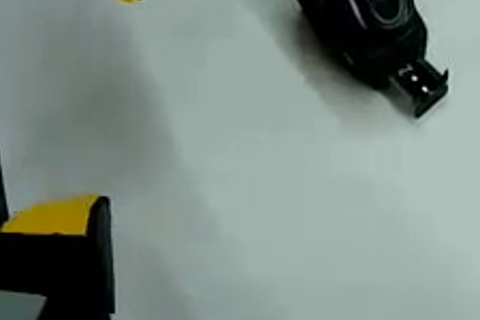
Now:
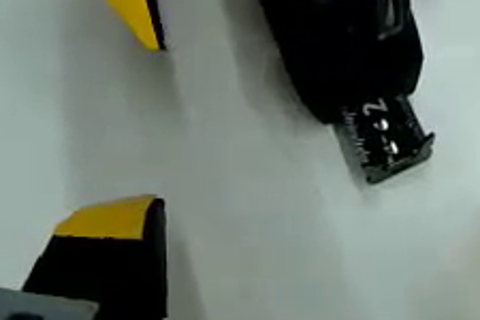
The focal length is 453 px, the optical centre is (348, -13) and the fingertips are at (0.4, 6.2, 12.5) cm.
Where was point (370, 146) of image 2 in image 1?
[411, 91]
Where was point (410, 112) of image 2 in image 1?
[428, 65]
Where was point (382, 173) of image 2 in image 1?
[424, 106]
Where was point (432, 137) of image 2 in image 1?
[446, 73]
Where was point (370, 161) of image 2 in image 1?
[414, 100]
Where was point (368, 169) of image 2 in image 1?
[415, 105]
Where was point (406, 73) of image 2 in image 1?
[419, 44]
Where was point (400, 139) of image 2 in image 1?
[427, 83]
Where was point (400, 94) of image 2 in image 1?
[418, 58]
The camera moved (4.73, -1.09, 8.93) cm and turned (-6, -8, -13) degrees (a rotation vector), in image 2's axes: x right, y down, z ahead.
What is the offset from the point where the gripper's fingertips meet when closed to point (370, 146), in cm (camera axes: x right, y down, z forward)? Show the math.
Same point in image 1: (411, 91)
Lens distortion: small
With the camera's turn undone = (411, 91) rotated by (6, 8, 13) degrees = (455, 63)
Shift in x = 455 - 370 = 85 px
Pixels from centre = 455 - 348 = 107 px
Depth = (focal length * move right - pixels from centre * move ahead) / shift = (453 * 4.73 - 107 * 8.93) / 85 = (2142.69 - 955.51) / 85 = 1187.18 / 85 = 14.0 cm
Right of the camera ~ 0.7 cm
Down from the camera ~ 5.1 cm
From the fingertips = (right, down, depth) - fingertips = (0.7, 5.1, 14.0) - (0.4, 6.2, 12.5) = (0.3, -1.1, 1.5) cm
Would closing now pinch that exact spot? maybe
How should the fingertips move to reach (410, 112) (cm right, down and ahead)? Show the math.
Same point in image 1: (428, 65)
Lens distortion: small
With the camera's turn undone = (428, 65) rotated by (6, 8, 13) degrees = (478, 42)
Shift in y = 42 - 112 = -70 px
Pixels from centre = 42 - (-13) = 55 px
Depth = (focal length * move down - pixels from centre * move ahead) / shift = (453 * (-1.09) - 55 * 8.93) / (-70) = (-493.77 - 491.15) / (-70) = -984.92 / (-70) = 14.1 cm
Right of the camera = (x - centre x) * depth / focal length = (410 - 348) * 14.1 / 453 = 1.9 cm
Down from the camera = (y - centre y) * depth / focal length = (112 - (-13)) * 14.1 / 453 = 3.9 cm
From the fingertips = (right, down, depth) - fingertips = (1.9, 3.9, 14.1) - (0.4, 6.2, 12.5) = (1.5, -2.3, 1.6) cm
Would closing now pinch that exact spot? no
